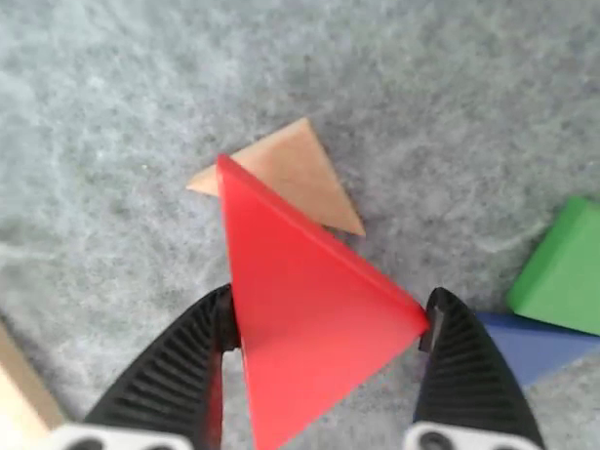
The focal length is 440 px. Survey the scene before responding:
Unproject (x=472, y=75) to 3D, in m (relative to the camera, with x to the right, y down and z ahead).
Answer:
(0.041, -0.036, 0.104)

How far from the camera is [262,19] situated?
10.2 cm

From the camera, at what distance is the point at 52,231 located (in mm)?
129

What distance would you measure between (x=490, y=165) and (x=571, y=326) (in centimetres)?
5.3

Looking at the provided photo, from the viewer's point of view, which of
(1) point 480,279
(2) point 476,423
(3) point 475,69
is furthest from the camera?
(1) point 480,279

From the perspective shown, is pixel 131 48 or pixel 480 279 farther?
pixel 480 279

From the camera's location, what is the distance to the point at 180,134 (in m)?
0.114

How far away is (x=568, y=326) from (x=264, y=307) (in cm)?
8.7

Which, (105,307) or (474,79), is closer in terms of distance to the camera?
(474,79)

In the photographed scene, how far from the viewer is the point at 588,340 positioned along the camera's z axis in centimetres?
12.7

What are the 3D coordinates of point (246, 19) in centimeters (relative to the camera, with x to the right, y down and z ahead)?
(-1.2, -4.7, 10.2)

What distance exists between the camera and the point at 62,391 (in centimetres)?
15.7

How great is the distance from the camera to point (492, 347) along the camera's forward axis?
9.6 centimetres

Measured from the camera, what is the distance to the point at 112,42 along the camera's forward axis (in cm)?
10.5

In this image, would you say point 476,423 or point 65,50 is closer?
point 476,423

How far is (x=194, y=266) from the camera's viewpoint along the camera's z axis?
132 mm

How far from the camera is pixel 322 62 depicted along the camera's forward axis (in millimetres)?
105

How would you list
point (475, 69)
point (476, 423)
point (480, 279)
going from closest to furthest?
point (476, 423)
point (475, 69)
point (480, 279)

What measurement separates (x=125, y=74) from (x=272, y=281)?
6.2 centimetres

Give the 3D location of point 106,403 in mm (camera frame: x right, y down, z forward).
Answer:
(-35, 32, 81)

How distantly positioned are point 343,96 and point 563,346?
0.097 meters

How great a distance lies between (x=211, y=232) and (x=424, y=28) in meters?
0.076

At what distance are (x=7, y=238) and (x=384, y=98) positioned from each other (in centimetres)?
11.4
